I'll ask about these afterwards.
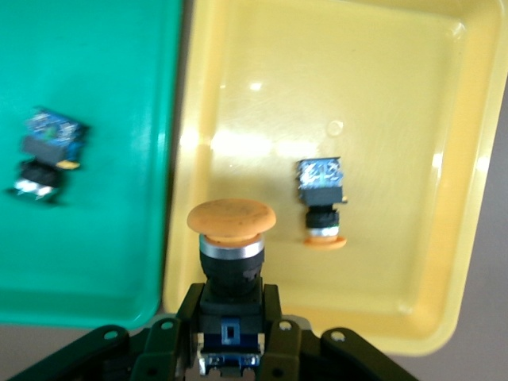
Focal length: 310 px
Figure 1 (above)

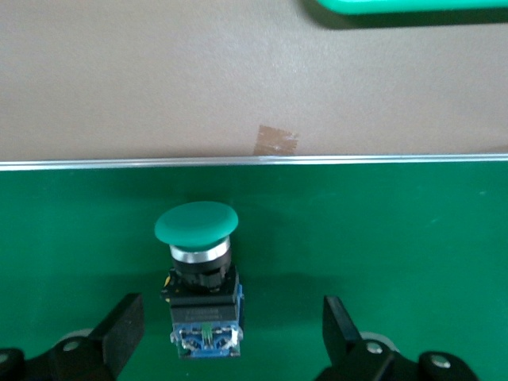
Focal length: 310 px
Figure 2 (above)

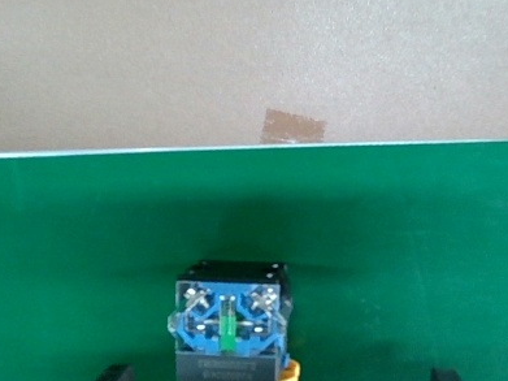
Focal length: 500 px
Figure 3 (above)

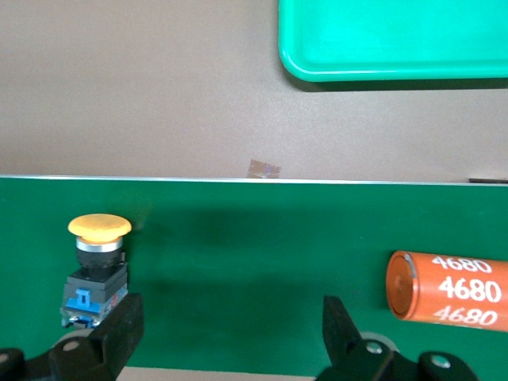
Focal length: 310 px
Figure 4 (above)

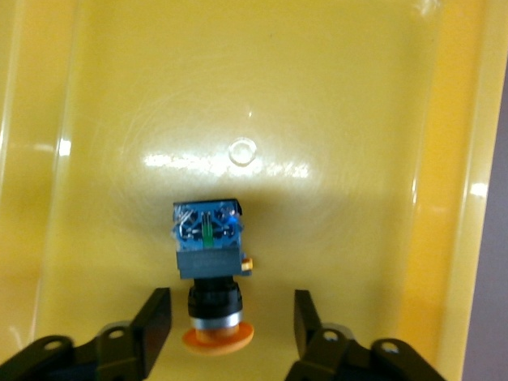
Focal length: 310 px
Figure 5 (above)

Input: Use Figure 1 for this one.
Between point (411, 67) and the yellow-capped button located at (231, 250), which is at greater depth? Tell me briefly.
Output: Point (411, 67), it's more distant.
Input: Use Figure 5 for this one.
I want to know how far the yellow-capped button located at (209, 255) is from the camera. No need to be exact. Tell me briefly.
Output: About 0.16m.
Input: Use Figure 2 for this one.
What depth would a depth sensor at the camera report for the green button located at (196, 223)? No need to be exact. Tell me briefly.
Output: About 0.14m from the camera.
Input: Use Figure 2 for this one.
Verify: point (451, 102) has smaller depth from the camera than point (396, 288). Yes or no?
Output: No.
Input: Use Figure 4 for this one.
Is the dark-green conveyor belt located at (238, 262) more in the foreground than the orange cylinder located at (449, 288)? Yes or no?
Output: No.
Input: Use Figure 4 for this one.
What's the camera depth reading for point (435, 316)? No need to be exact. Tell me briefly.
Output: Looks like 0.19m.
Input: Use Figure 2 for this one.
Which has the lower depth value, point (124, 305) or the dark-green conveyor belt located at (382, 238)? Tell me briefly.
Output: Point (124, 305).
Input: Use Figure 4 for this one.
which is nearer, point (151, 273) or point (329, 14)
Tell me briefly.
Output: Point (151, 273) is in front.
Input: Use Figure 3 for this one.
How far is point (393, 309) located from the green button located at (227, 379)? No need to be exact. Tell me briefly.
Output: ~0.06m
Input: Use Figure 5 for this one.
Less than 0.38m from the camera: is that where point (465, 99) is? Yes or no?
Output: Yes.
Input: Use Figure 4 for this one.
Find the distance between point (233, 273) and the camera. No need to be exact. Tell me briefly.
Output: Roughly 0.23m from the viewpoint.
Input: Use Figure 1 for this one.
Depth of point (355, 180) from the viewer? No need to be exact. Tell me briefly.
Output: 0.29m, roughly.
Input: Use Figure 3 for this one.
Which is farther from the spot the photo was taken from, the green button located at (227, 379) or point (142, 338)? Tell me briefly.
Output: Point (142, 338), it's more distant.
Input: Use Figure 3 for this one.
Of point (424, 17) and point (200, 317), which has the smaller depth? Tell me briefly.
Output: It's point (200, 317).
